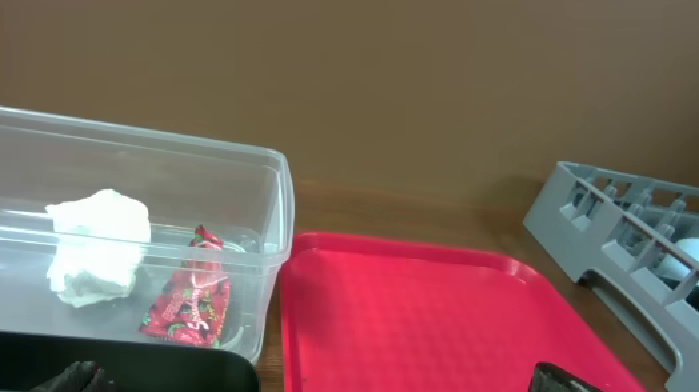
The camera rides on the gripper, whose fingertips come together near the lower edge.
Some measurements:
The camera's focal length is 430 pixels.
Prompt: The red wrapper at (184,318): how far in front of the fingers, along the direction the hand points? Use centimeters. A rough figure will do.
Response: 19 cm more.

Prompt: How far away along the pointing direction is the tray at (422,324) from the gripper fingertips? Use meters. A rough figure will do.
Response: Around 0.24 m to go.

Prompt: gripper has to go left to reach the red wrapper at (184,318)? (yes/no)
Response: Yes.

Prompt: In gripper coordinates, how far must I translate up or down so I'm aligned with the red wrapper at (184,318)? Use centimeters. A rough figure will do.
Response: The gripper should go 13 cm down.

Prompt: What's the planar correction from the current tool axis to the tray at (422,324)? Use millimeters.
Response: Go 91 mm right and 176 mm down.

